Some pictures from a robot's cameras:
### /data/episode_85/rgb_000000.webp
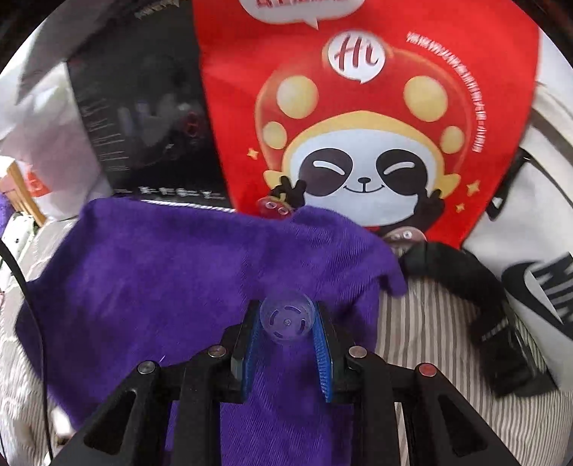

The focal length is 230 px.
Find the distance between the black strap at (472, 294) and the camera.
The range from the camera to the black strap at (472, 294) is 150 mm.
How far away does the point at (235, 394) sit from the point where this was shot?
The estimated depth of the point at (235, 394) from the camera is 59 mm.
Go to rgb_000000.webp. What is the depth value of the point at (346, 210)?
The image puts the point at (346, 210) at a depth of 175 mm.
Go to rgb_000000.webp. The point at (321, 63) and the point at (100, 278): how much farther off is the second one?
The distance from the camera to the point at (100, 278) exceeds that to the point at (321, 63) by 73 mm.
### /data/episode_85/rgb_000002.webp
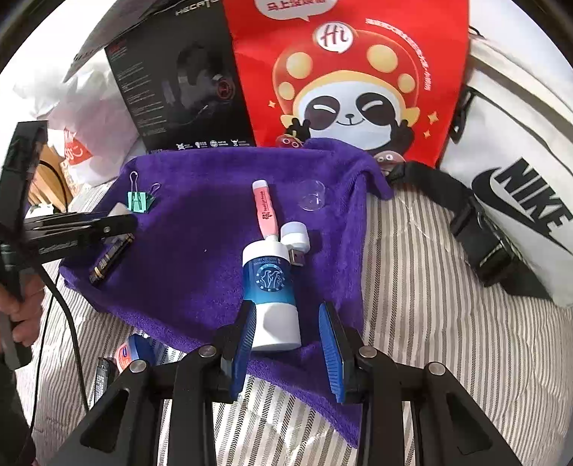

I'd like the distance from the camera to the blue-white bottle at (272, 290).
In camera coordinates, the blue-white bottle at (272, 290) has a depth of 143 mm.
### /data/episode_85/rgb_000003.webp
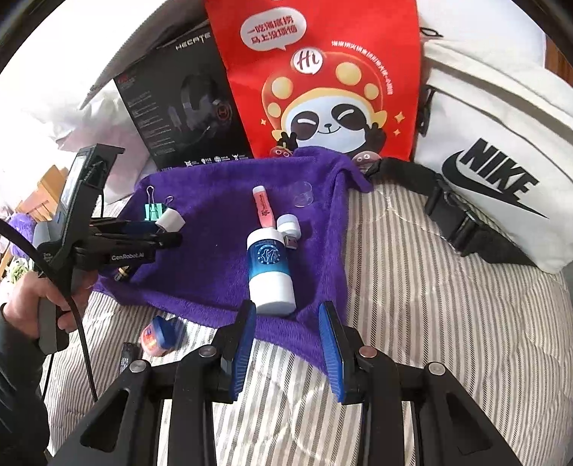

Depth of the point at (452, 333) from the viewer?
Measured from the camera, the point at (452, 333) is 150 mm away.
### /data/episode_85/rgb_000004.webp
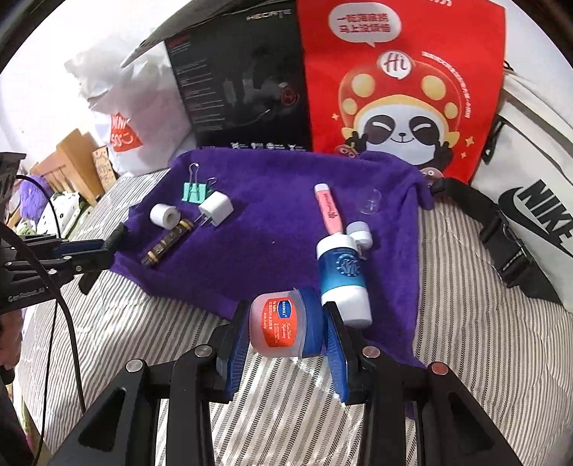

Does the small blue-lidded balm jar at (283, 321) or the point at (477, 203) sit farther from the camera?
Checking the small blue-lidded balm jar at (283, 321) against the point at (477, 203), the farther from the camera turns out to be the point at (477, 203).
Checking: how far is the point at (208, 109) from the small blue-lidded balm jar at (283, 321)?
Straight-line distance, the point at (208, 109) to the small blue-lidded balm jar at (283, 321): 342 mm.
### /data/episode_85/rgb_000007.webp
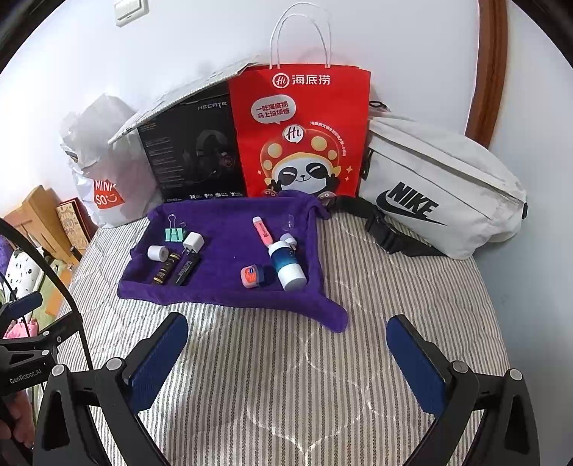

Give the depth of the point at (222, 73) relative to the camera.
The distance between the lens and the point at (222, 73) is 302 mm.
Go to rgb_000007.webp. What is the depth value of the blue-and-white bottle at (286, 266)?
From the look of it, the blue-and-white bottle at (286, 266) is 329 mm from the camera.
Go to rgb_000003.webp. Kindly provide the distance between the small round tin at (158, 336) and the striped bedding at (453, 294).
The small round tin at (158, 336) and the striped bedding at (453, 294) are 282 mm apart.
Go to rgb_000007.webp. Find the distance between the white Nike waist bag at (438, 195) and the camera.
Measured from the camera, the white Nike waist bag at (438, 195) is 324 mm away.
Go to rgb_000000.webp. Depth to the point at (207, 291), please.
Measured from the camera, the point at (207, 291) is 174 mm away.
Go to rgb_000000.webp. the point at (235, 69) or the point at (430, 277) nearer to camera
Between the point at (235, 69) and the point at (430, 277), the one that comes first in depth is the point at (235, 69).
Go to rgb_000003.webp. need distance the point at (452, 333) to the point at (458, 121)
From the point at (452, 333) to the point at (458, 121) it is 218 mm.
